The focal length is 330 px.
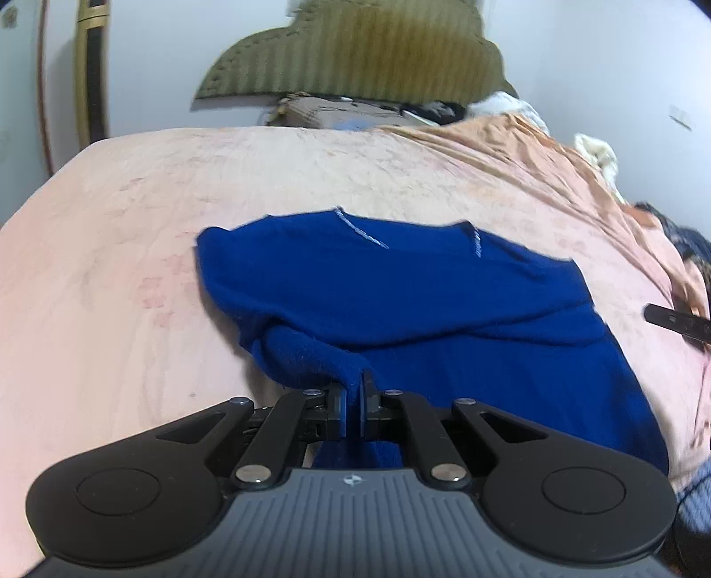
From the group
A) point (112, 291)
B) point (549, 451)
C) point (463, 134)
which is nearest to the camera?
point (549, 451)

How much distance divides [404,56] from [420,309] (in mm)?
1692

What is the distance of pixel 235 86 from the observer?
116.4 cm

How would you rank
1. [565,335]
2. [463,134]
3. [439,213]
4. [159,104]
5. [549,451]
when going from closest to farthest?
[549,451]
[565,335]
[439,213]
[463,134]
[159,104]

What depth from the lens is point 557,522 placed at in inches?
1.57

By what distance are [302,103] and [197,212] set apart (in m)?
1.10

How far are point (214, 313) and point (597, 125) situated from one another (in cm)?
250.1

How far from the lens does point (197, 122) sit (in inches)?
47.69

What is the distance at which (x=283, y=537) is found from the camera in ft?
0.14

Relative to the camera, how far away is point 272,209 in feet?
1.29

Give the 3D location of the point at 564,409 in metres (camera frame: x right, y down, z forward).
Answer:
(0.177, 0.095, 0.232)

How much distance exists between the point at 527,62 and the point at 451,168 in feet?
6.79

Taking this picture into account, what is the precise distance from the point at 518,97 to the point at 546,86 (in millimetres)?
271

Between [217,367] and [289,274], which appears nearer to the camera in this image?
[217,367]

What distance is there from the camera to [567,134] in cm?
181.9

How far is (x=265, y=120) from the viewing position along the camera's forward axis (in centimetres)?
130.5

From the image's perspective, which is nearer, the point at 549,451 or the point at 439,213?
the point at 549,451

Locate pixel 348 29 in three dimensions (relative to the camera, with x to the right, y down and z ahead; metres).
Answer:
(-0.040, -1.262, 1.188)

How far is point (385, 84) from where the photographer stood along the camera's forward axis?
147.1cm

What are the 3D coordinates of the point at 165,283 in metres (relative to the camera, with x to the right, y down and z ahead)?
(-0.172, -0.013, 0.263)

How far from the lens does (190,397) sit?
0.19 metres

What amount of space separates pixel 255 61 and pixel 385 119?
0.64m

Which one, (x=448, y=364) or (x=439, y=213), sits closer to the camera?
(x=448, y=364)
